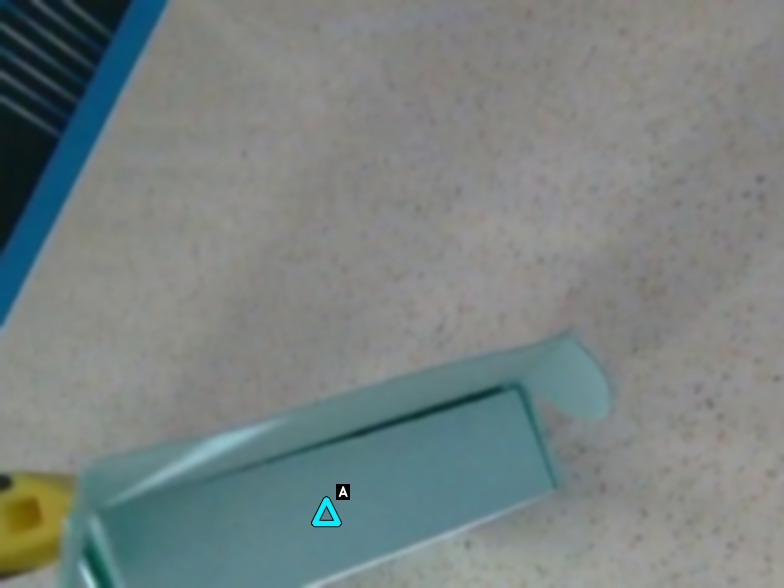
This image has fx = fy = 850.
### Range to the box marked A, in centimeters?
26.1

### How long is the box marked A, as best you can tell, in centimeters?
15.8

